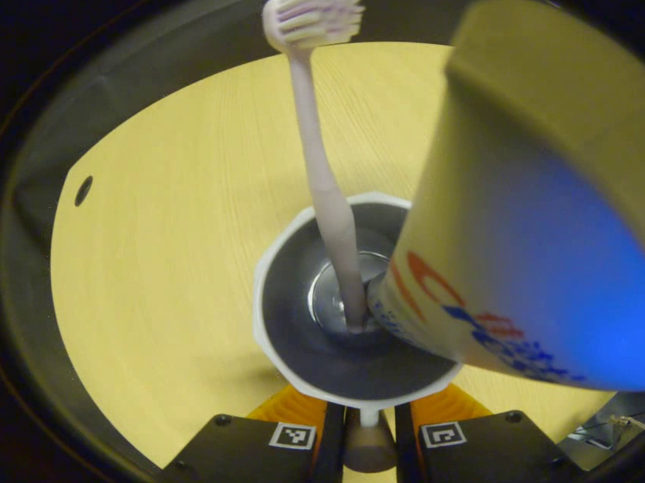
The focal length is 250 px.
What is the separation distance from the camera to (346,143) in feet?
0.77

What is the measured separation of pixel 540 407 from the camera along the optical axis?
117 mm

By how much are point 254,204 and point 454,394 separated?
0.726 feet

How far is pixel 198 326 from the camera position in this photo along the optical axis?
7.67 inches

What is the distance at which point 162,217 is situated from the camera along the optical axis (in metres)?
0.24

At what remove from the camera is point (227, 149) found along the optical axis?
253 millimetres

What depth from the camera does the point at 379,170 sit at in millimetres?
219

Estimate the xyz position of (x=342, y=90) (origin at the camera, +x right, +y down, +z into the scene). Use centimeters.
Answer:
(1.5, -22.3, 26.3)

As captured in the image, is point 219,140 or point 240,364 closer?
point 240,364

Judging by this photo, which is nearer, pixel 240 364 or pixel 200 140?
pixel 240 364

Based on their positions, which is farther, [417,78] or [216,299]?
[417,78]

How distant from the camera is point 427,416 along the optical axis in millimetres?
60

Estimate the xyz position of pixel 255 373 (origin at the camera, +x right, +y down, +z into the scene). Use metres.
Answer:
(-0.061, 0.123, 0.175)

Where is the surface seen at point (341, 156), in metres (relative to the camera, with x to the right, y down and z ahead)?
(0.016, -0.095, 0.229)

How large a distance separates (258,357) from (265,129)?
0.26 meters

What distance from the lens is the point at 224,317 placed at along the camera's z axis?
194 mm

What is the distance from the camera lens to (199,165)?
0.827ft

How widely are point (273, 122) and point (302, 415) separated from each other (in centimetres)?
30.1

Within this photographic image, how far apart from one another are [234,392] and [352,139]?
29.8cm

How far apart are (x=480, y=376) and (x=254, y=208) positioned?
0.27 meters

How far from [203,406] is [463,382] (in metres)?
0.24
